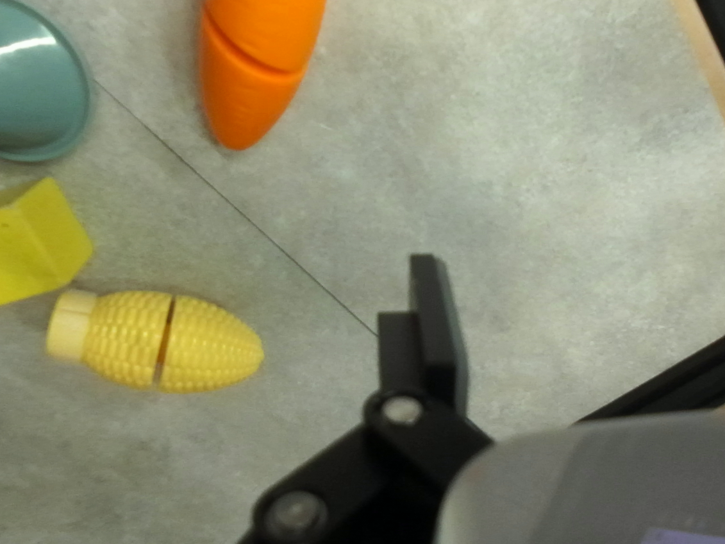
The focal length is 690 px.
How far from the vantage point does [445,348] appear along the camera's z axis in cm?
11.4

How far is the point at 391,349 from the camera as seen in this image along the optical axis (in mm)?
128

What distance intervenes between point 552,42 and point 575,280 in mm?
105

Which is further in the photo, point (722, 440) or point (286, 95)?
point (286, 95)

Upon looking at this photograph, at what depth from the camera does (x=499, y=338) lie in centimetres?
31.0

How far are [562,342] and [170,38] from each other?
20.9 centimetres

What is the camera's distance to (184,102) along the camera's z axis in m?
0.234

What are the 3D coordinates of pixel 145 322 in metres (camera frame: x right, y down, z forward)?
(-0.078, 0.018, 0.251)

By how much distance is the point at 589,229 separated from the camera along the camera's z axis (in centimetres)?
28.1

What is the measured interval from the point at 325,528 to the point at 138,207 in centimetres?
18.8

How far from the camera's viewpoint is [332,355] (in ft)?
1.002

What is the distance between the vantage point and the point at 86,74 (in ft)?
0.719

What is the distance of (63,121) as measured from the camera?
8.64 inches

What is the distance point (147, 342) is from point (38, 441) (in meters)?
0.109

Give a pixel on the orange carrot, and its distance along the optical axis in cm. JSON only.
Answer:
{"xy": [270, 4], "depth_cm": 18.8}

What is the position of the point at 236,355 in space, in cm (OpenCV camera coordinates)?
(-4.7, 3.1, 26.4)

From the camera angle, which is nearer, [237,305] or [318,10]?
[318,10]

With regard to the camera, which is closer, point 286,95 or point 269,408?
point 286,95
